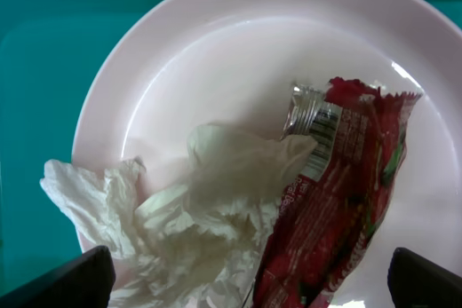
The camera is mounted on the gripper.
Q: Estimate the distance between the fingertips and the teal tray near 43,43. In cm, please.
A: 16.5
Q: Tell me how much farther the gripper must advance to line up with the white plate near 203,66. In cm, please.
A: 6.7
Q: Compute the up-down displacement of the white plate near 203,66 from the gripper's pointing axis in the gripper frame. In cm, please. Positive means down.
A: -5.4
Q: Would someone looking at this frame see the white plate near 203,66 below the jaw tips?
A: no
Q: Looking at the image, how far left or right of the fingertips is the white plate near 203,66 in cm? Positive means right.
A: -2.2
